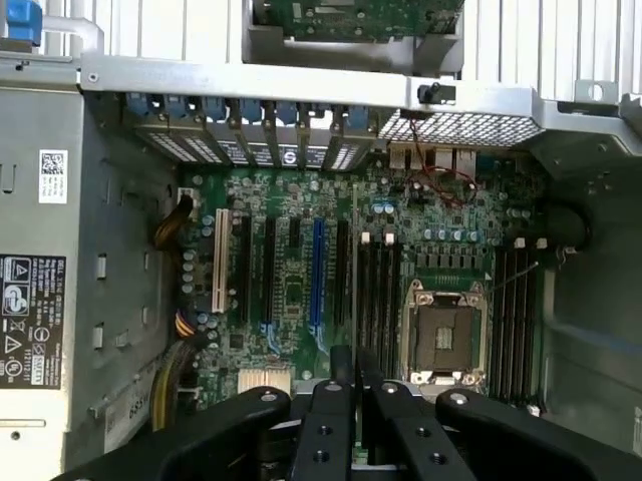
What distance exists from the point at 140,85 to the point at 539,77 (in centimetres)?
36.6

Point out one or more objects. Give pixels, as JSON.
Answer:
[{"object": "ram", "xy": [354, 323]}]

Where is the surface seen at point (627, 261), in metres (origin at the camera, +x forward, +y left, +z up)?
(0.276, -0.217, -0.011)

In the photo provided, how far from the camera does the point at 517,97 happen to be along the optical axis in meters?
0.200

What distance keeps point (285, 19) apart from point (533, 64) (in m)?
0.243

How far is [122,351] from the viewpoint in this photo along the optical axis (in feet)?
0.817

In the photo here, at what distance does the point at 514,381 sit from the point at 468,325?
0.067m

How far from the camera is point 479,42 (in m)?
0.376

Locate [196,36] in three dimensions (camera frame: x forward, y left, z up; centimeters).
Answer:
(35.6, 11.3, 19.0)

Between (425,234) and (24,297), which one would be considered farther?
(425,234)

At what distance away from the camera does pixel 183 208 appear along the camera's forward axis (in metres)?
0.278

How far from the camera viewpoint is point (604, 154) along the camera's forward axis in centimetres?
24.7

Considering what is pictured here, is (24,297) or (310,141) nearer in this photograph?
(24,297)

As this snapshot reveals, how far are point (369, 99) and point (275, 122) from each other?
64mm

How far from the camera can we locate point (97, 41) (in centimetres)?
22.1

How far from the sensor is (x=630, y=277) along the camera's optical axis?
27.3cm

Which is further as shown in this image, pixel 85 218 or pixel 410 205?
pixel 410 205

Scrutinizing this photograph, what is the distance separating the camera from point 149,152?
276 millimetres
